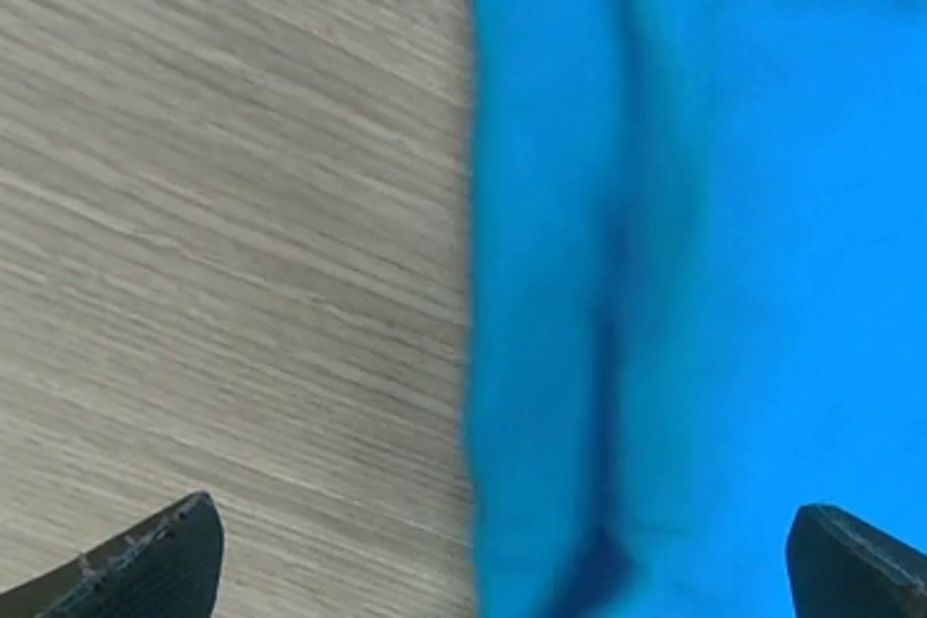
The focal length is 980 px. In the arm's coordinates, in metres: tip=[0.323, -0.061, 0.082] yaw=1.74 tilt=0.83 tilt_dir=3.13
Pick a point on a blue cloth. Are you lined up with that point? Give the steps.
Blue cloth: at (900, 135)
Where the gripper would land if it went straight down: (456, 472)
Offset right in the image ≈ 0.104 m
Offset up in the image ≈ 0.078 m
Image right, in the arm's axes = (cos(yaw), sin(yaw)) = (cos(1.74), sin(1.74)) = (-0.168, 0.986)
Image up, in the arm's axes = (-sin(yaw), cos(yaw)) = (-0.986, -0.168)
Move = offset right * image right + offset up * image up = 0.104 * (-0.168, 0.986) + 0.078 * (-0.986, -0.168) = (-0.094, 0.089) m
Goal = tip + move = (0.323, -0.061) + (-0.094, 0.089) = (0.229, 0.028) m
Distance to move = sqrt((-0.094)^2 + 0.089^2) = 0.129 m
Lined up (within 0.02 m)? 0.129 >= 0.02, so no
